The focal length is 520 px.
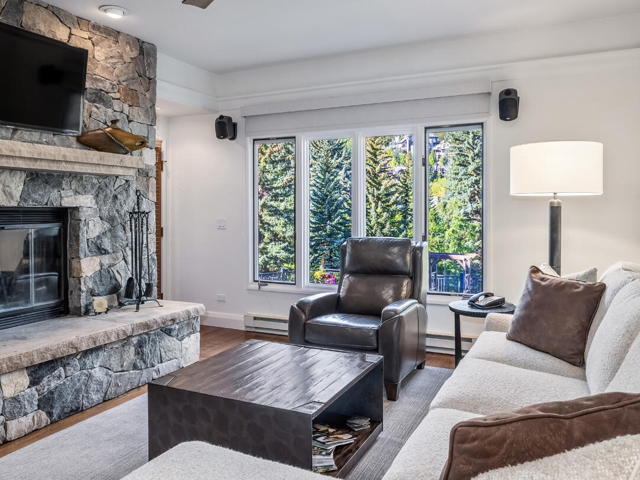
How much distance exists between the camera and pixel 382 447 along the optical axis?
2.60 meters

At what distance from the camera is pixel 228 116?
5.08 m

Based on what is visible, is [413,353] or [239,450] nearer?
[239,450]

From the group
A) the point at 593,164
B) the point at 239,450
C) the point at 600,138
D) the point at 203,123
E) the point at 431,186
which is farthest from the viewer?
the point at 203,123

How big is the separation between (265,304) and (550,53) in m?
3.31

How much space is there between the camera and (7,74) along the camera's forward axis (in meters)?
3.05

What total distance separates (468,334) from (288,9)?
2.80 metres

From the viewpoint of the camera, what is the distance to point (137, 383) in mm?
3562

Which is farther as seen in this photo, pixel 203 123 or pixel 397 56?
pixel 203 123

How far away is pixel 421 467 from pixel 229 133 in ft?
13.5

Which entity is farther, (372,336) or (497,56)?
(497,56)

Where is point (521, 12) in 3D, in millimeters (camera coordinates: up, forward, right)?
(1582, 3468, 1397)

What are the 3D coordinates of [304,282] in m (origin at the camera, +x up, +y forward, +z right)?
(-0.39, 4.97, -0.14)

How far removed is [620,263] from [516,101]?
1594 millimetres

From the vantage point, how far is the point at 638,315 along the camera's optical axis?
176 centimetres

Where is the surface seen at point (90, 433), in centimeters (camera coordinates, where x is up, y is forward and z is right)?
(-100, 284, -120)

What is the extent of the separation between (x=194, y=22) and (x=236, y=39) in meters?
0.46

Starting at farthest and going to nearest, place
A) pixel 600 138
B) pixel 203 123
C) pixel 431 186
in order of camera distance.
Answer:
pixel 203 123 > pixel 431 186 > pixel 600 138

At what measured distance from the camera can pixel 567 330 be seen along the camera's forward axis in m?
2.38

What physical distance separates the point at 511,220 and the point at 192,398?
9.24ft

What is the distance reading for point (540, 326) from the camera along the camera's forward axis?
2.48m

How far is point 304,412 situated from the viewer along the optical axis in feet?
6.47

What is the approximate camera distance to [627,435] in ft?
2.72
